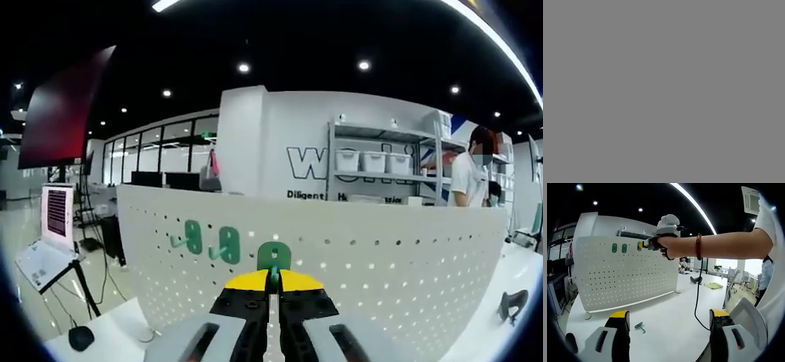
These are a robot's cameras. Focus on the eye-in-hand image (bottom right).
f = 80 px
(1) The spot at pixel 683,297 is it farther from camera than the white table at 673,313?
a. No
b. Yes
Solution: b.
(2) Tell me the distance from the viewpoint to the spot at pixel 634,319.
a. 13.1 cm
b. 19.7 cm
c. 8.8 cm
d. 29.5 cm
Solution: d.
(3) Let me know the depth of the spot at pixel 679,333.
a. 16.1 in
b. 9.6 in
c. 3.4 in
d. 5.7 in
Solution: b.
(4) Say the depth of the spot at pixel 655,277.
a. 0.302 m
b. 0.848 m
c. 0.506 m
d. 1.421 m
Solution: c.
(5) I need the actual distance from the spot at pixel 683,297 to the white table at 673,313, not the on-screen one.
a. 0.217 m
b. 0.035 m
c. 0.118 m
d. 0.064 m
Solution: a.
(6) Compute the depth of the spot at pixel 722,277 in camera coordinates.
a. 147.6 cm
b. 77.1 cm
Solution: a.
